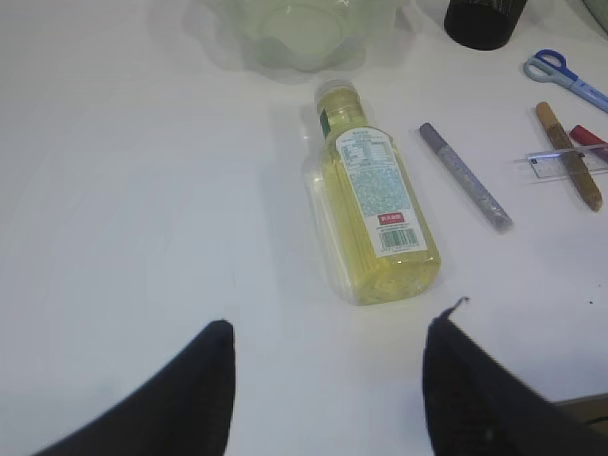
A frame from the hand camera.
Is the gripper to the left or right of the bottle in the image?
left
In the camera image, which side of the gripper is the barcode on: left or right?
right
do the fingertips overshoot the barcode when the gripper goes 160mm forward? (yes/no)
No.
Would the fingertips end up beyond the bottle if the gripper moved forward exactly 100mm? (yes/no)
No.
